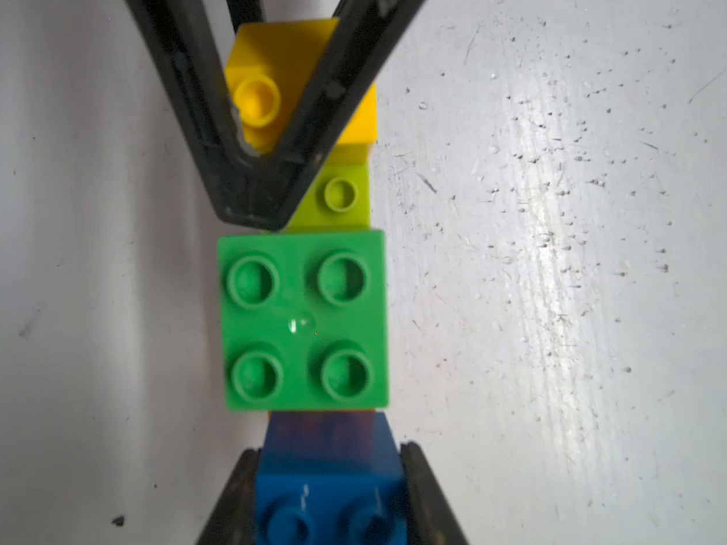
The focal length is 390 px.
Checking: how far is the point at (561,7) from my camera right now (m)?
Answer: 0.173 meters
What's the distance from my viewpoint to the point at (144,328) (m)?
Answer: 0.165 meters
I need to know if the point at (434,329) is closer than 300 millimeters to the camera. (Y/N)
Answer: Y
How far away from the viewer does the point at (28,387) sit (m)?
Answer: 0.163 meters
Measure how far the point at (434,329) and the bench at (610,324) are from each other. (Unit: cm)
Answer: 7.2 centimeters
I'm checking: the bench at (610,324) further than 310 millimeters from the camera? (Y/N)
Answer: N
